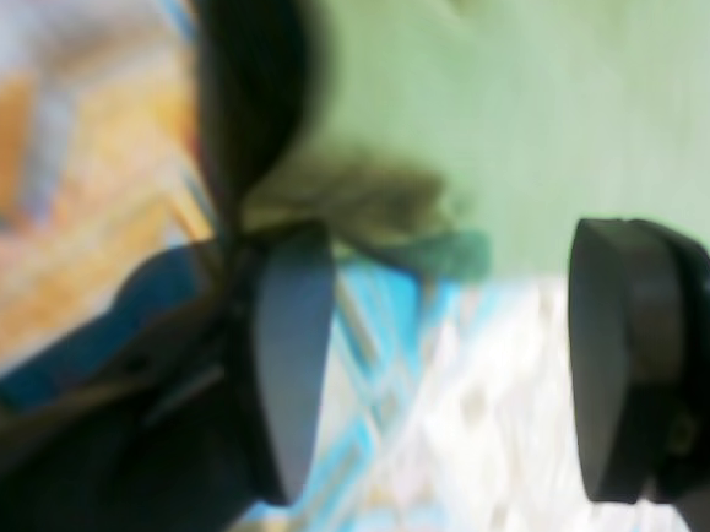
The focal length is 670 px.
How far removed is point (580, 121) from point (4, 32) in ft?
0.403

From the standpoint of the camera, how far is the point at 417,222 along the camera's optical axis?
0.132 meters

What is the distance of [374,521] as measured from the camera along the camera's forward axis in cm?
13.4

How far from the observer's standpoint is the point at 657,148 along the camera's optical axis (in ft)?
0.627

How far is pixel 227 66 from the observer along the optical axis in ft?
0.339

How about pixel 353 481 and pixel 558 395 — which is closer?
pixel 353 481

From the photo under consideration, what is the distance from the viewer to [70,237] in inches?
3.62

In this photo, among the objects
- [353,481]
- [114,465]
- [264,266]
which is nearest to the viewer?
[114,465]

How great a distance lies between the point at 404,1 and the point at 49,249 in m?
0.072

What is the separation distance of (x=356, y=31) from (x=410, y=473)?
87mm

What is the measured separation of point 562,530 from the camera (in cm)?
18.4

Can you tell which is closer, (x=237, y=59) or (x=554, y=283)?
(x=237, y=59)

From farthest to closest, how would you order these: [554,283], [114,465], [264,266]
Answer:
[554,283] > [264,266] > [114,465]

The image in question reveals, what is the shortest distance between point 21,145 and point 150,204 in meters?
0.017

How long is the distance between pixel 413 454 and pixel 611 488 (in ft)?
0.189

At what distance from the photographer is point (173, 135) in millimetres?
99

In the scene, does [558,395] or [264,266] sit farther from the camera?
[558,395]

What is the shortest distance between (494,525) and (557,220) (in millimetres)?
78

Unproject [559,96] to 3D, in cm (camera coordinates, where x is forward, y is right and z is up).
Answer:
(15.5, 4.9, 4.0)

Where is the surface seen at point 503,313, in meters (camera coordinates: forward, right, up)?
(0.154, 0.035, -0.011)

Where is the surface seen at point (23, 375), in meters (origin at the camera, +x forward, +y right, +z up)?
(0.090, -0.040, -0.014)

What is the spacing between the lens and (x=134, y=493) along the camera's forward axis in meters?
0.077

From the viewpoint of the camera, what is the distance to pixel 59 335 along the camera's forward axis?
92mm
